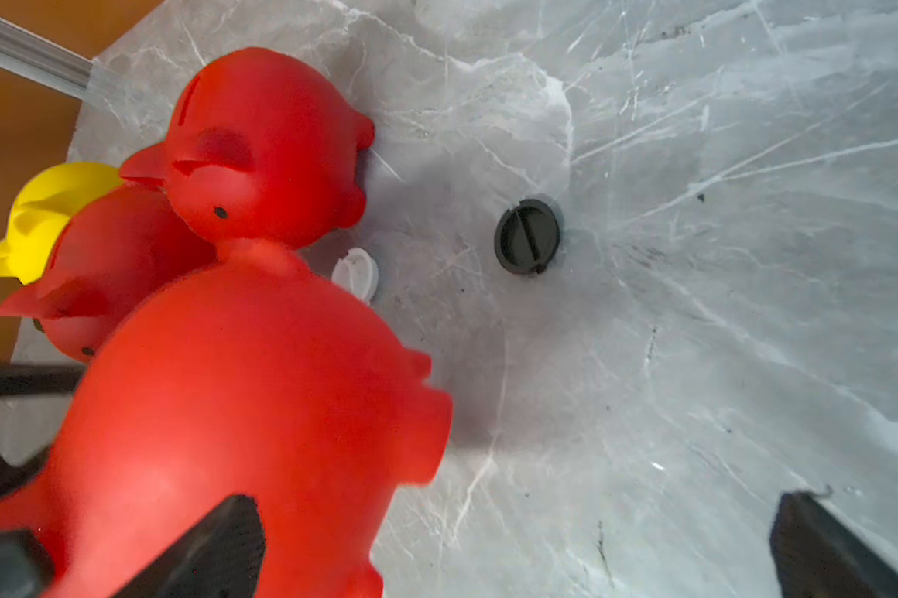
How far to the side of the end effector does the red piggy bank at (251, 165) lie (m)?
left 0.139 m

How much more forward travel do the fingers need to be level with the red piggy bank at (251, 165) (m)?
0.191 m

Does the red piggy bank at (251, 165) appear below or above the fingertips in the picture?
above

